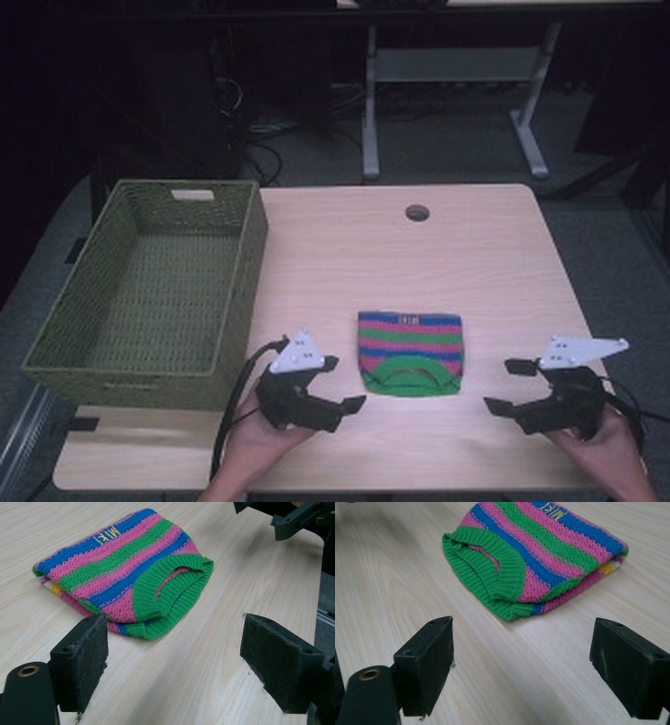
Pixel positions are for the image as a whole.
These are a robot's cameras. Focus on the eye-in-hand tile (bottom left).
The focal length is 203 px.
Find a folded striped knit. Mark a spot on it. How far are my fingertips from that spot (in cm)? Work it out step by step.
Where the fingertips would meet: at (174, 627), depth ~ 11.4 cm
Folded striped knit: at (123, 567), depth ~ 21.0 cm
Ahead = object depth - fingertip depth = 21.0 - 11.4 = 9.6 cm
Right of the fingertips ~ -4.5 cm
Down from the fingertips ~ -5.6 cm
Distance = sqrt(ahead**2 + right**2 + down**2) = sqrt(9.6**2 + (-4.5)**2 + (-5.6)**2) = 12.0 cm
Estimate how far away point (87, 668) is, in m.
0.076
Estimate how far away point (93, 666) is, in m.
0.082
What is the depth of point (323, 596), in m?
1.304
